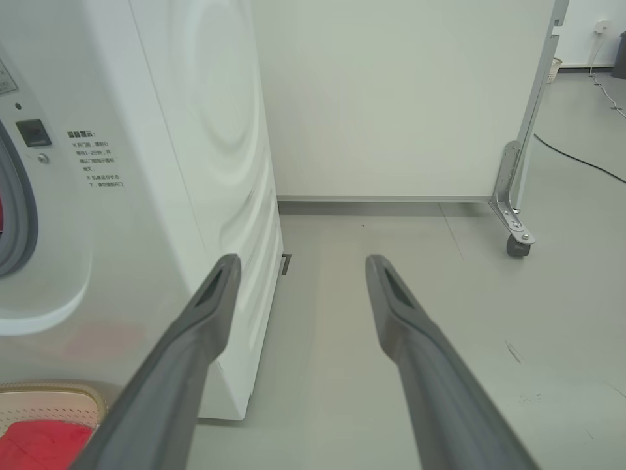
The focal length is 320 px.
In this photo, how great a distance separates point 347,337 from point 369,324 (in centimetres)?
5.8

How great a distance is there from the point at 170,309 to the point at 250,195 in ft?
0.879

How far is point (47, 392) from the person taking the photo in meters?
0.387

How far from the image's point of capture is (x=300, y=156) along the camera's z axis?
86.6 cm

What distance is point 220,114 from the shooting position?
40.5cm

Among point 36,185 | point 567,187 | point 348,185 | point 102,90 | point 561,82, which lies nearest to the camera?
point 102,90

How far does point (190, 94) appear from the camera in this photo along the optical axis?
0.317 meters

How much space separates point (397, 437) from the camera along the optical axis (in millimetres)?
462

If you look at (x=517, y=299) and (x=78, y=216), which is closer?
(x=78, y=216)

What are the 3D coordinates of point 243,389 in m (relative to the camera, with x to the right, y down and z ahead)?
(-0.106, 0.235, 0.460)

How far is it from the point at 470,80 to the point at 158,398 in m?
0.865

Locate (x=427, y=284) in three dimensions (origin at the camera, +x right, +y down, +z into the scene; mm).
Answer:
(259, 113, 738)

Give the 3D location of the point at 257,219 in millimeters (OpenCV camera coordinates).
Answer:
(-105, -29, 590)

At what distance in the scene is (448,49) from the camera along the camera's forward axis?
712mm

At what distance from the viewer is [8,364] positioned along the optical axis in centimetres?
40.3

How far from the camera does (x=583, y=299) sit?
0.677m

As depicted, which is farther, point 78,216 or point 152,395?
point 78,216

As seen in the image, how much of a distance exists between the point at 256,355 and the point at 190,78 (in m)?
0.432

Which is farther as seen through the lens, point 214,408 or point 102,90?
point 214,408

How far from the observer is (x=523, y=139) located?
805 mm

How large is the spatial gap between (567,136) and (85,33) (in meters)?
1.807

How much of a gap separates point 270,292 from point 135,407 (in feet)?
2.076

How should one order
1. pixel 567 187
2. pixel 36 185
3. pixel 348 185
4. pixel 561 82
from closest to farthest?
pixel 36 185 → pixel 348 185 → pixel 567 187 → pixel 561 82
